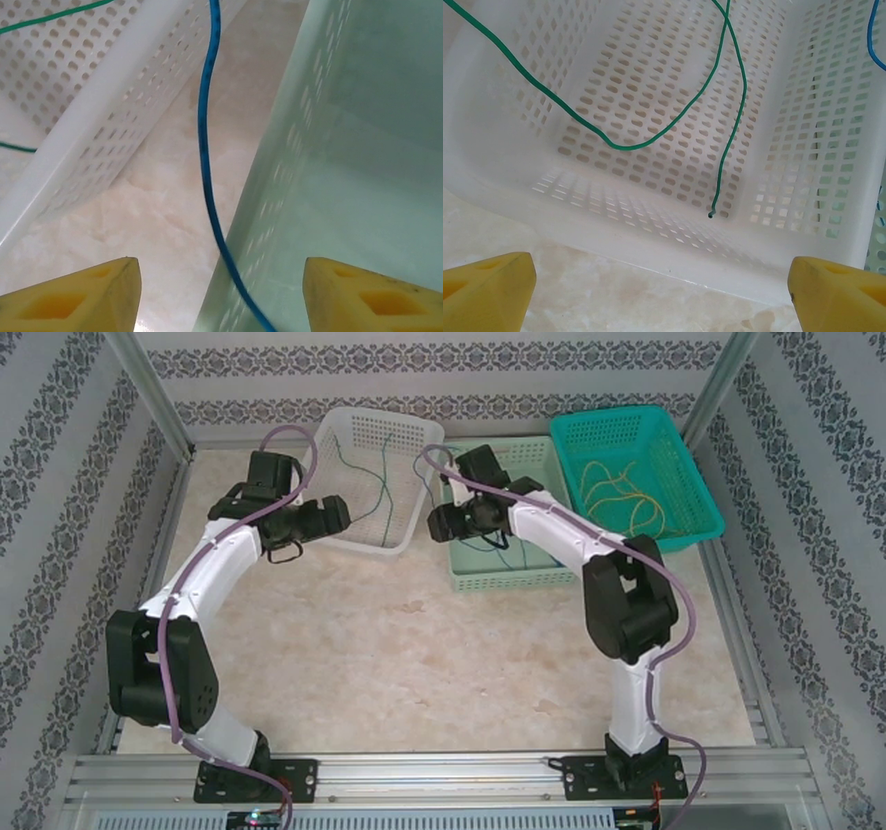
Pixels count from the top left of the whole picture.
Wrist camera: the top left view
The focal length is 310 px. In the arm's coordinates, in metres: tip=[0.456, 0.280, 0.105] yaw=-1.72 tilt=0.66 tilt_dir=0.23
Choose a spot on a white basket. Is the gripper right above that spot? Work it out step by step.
White basket: at (86, 121)
Going straight down, the gripper lands at: (227, 269)
Error right in the picture ≈ -0.037 m
Error up in the picture ≈ 0.045 m
Picture right, in the arm's axes = (cos(yaw), sin(yaw)) = (cos(-1.72), sin(-1.72)) = (-0.149, -0.989)
Picture up, in the arm's axes = (-sin(yaw), cos(yaw)) = (0.989, -0.149)
Move = error right × picture right + error up × picture up = -0.037 × (-0.149, -0.989) + 0.045 × (0.989, -0.149) = (0.050, 0.030) m
New position = tip + move = (0.456, 0.280) + (0.050, 0.030) = (0.506, 0.310) m
Length of the move = √(0.050² + 0.030²) = 0.058 m
Lined up (within 0.02 m)? 0.058 ≥ 0.02, so no
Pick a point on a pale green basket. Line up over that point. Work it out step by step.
Pale green basket: at (362, 160)
Going straight down, the gripper lands at: (227, 269)
Error right in the picture ≈ 0.055 m
Error up in the picture ≈ 0.043 m
Picture right, in the arm's axes = (cos(yaw), sin(yaw)) = (cos(-1.72), sin(-1.72)) = (-0.149, -0.989)
Picture up, in the arm's axes = (-sin(yaw), cos(yaw)) = (0.989, -0.149)
Move = error right × picture right + error up × picture up = 0.055 × (-0.149, -0.989) + 0.043 × (0.989, -0.149) = (0.034, -0.061) m
New position = tip + move = (0.456, 0.280) + (0.034, -0.061) = (0.490, 0.219) m
Length of the move = √(0.034² + (-0.061)²) = 0.070 m
Lined up to begin with (within 0.02 m)? 0.070 ≥ 0.02, so no
